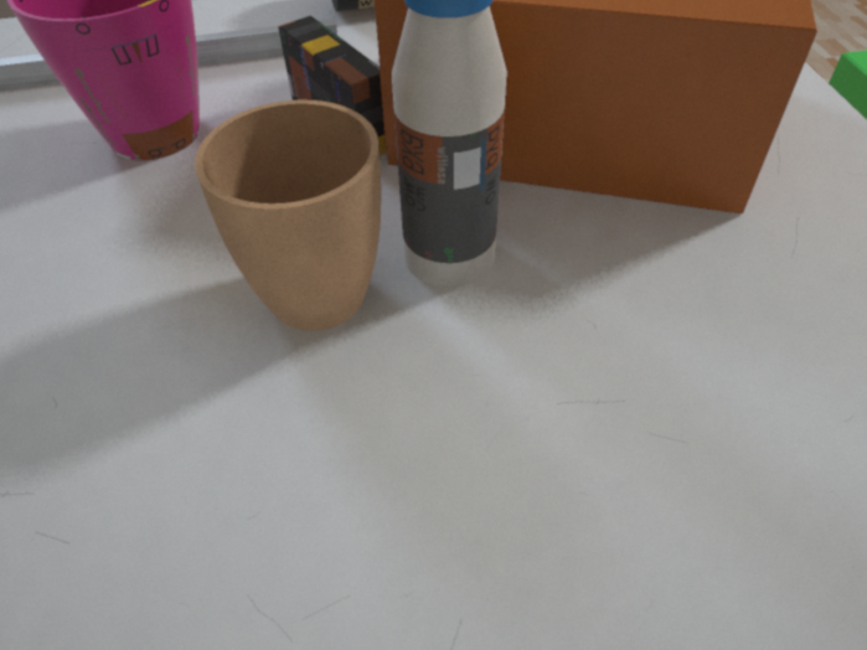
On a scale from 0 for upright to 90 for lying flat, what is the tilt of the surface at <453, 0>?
About 0 degrees
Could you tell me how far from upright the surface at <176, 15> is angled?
About 7 degrees
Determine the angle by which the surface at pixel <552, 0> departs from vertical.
About 88 degrees
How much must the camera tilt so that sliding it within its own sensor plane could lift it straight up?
About 49 degrees
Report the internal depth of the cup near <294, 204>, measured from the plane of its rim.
About 7.5 centimetres
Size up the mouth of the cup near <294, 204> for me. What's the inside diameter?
About 6.1 centimetres
